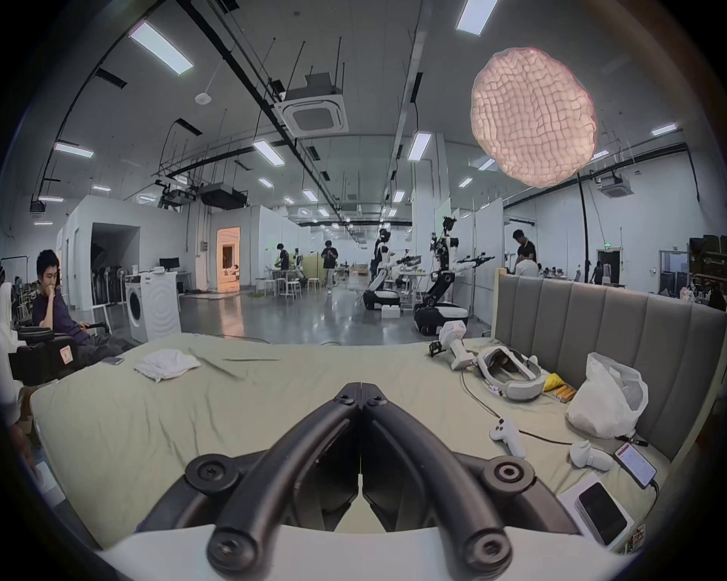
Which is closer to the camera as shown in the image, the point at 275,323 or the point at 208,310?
the point at 275,323

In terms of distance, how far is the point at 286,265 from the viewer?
630.6cm

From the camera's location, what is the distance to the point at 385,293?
13.159 ft

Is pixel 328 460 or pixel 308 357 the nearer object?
pixel 328 460

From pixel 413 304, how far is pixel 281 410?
362.8 centimetres

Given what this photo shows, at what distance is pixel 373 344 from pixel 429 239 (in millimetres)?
4229

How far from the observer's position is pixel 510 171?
3.183 ft

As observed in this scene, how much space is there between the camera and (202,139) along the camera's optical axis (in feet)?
11.387

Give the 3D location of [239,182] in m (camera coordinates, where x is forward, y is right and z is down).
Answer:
(5.780, -4.118, -3.598)

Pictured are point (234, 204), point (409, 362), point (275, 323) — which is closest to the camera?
point (409, 362)

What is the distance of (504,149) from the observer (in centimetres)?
91.1

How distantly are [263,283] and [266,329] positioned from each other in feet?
12.417

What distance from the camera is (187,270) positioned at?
17.981 ft

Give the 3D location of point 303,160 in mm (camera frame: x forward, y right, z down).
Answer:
(4621, -1520, -3281)

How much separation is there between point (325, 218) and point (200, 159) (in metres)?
4.590

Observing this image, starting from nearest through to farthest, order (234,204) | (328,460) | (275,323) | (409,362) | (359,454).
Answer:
(328,460) < (359,454) < (409,362) < (275,323) < (234,204)

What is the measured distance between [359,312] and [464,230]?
2449 millimetres

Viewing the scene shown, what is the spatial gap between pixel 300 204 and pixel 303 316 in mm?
5131

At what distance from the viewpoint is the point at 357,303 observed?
4.575 meters

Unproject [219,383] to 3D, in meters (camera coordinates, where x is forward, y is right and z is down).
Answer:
(0.575, -0.484, 0.311)

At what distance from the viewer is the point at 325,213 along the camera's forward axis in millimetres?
7095

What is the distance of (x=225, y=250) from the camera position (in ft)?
20.901

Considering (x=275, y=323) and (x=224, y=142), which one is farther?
(x=224, y=142)
